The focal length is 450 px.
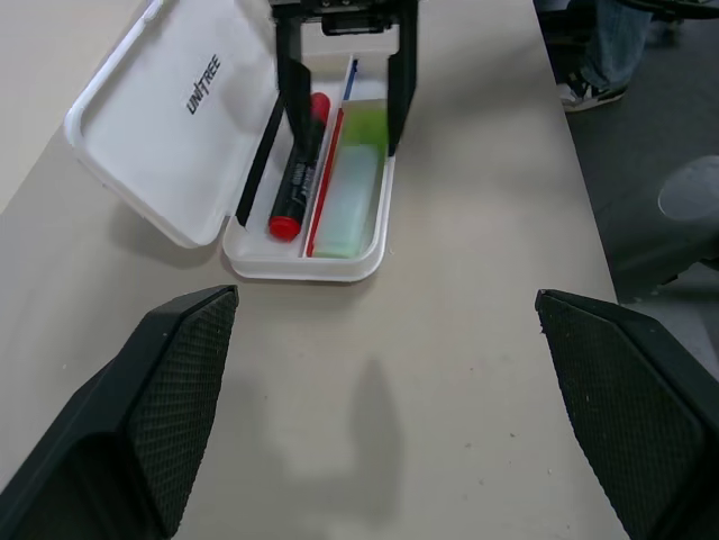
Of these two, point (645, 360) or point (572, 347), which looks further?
point (572, 347)

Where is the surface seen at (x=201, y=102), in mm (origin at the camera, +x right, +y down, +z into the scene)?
(-80, -87, 224)

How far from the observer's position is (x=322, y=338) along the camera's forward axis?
0.22 meters

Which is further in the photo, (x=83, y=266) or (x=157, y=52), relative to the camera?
(x=83, y=266)

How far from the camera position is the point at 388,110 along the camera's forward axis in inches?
8.76

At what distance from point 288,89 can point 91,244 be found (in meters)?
0.16

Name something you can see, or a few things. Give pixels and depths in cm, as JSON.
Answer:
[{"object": "red marker", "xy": [294, 169], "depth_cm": 24.3}, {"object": "pale green highlighter", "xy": [353, 186], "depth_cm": 22.6}, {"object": "thin black strip", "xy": [257, 169], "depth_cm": 24.7}]

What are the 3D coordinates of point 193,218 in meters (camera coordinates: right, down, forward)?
(-0.077, -0.026, 0.207)

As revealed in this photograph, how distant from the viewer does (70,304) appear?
25.3 cm

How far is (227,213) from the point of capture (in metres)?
0.23

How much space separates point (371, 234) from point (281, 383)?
0.08 meters

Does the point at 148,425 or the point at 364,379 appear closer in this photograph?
the point at 148,425

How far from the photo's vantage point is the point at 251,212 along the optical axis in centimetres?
24.8

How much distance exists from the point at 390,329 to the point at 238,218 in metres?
0.10

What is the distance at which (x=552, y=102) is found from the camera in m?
0.29

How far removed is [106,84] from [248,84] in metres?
0.10

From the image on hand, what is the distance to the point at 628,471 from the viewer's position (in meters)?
0.07

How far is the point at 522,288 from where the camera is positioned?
215 mm
